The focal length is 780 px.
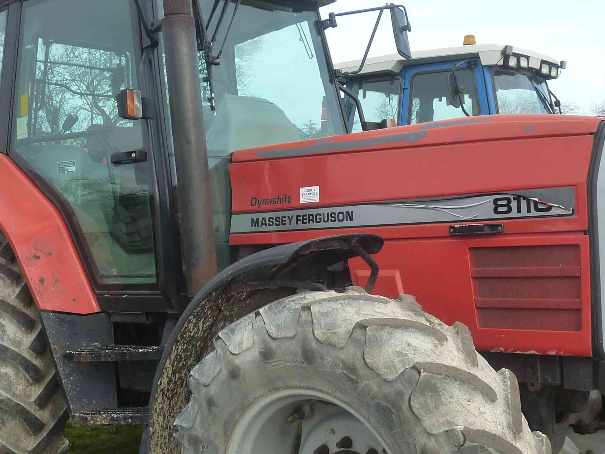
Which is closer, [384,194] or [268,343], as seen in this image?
[268,343]

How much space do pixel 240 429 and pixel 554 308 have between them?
3.65 feet

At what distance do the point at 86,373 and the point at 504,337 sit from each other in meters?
1.85

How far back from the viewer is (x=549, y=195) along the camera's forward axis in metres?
2.58

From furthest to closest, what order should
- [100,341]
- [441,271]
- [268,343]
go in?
1. [100,341]
2. [441,271]
3. [268,343]

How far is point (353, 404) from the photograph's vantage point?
7.36 ft

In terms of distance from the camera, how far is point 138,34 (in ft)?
10.9

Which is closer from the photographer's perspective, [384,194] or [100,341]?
[384,194]

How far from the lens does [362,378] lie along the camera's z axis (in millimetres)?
2179

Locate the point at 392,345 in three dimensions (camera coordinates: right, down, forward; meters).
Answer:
(0.25, 0.33, 2.16)

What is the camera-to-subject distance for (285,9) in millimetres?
3785

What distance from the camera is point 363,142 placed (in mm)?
2972

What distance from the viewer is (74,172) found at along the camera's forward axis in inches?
143

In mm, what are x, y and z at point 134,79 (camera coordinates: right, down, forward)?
(-702, -615, 3353)

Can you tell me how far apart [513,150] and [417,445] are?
1.11 metres

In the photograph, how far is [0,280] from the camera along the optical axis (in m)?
3.55

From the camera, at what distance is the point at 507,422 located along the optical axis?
6.73 feet

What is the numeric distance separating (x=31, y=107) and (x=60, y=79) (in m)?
0.22

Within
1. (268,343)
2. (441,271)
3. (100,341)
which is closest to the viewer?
(268,343)

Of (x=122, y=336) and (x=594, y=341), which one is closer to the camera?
(x=594, y=341)

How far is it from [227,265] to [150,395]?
2.20ft

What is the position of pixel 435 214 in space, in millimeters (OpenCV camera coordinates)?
(479, -44, 2814)

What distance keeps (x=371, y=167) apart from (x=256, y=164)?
0.56 metres
